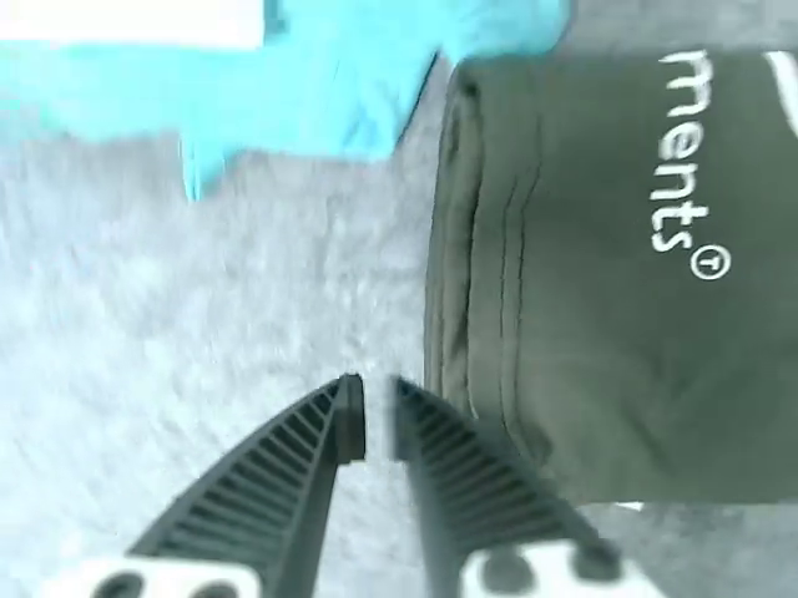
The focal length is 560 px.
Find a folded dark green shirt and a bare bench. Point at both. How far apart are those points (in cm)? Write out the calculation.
Folded dark green shirt: pixel (599, 249), depth ≈ 19.7 cm
Bare bench: pixel (151, 313), depth ≈ 21.0 cm
Gap across the image ≈ 16.3 cm
Depth gap = 21.0 − 19.7 = 1.3 cm
Total distance = √(gap across the image² + depth gap²) = √(16.3² + 1.3²) = 16.4 cm
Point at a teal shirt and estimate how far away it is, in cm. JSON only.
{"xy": [350, 75], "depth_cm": 18.0}
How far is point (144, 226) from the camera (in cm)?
20.6
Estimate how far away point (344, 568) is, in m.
0.22
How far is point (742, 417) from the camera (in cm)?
20.8
